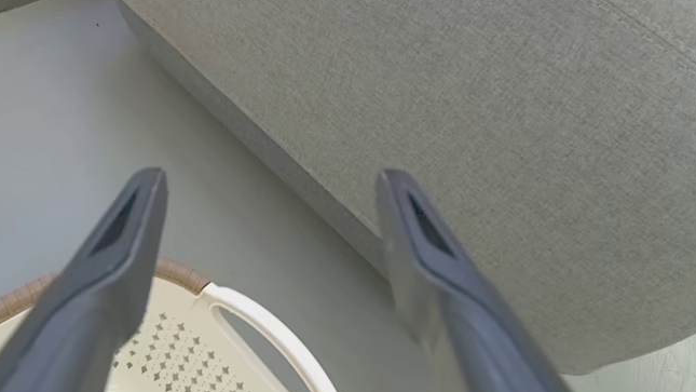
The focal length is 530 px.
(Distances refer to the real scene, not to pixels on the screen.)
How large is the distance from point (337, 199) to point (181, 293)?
161 millimetres

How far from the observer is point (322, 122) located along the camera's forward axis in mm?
380

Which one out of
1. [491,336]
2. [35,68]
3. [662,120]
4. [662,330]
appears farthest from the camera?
[35,68]

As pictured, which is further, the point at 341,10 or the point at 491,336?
the point at 341,10

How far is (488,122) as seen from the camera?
31.9 cm

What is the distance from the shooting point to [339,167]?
0.396 metres

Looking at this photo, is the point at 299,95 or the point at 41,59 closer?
the point at 299,95

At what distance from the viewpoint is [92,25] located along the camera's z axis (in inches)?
21.64

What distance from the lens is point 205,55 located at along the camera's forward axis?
0.411 m

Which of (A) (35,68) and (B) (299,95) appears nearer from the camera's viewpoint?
(B) (299,95)

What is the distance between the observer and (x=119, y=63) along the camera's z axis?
0.537m

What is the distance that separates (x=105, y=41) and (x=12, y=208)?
0.233 m

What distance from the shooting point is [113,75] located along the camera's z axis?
0.525 metres

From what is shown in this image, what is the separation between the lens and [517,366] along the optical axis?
0.255ft

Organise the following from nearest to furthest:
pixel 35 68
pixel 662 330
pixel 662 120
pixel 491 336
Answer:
pixel 491 336 → pixel 662 120 → pixel 662 330 → pixel 35 68

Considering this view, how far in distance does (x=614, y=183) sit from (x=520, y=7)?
0.106 meters

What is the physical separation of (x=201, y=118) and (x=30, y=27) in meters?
0.215

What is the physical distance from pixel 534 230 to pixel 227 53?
0.816ft

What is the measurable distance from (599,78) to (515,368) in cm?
25.2

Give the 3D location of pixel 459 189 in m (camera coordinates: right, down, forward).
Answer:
(0.069, -0.005, 0.350)

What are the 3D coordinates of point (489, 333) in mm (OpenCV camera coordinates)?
(20, 20, 82)

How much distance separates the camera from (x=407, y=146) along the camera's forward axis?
353 mm

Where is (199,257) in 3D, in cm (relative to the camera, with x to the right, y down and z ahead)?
(-13.1, 5.5, 45.9)
